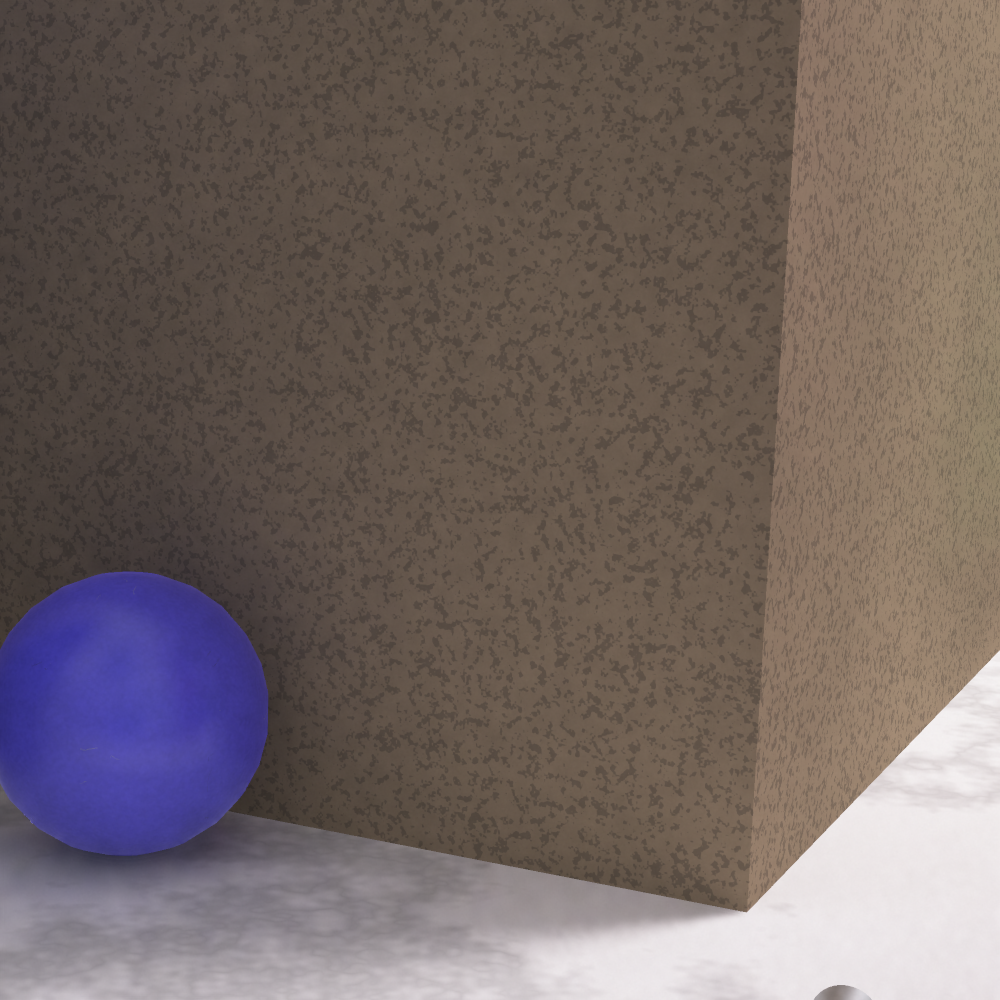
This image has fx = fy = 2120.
Query: Depth reading at the ball at pixel (129,713) (meters)?
Result: 0.302
Query: At what distance from the camera does point (426,517) appear (meters)?
Result: 0.322
Query: How far is point (708,315) from me, looking through this camera (meters)?
Result: 0.298
Query: How far into the scene is point (91,517), counting from the camera (meters)?
Result: 0.348
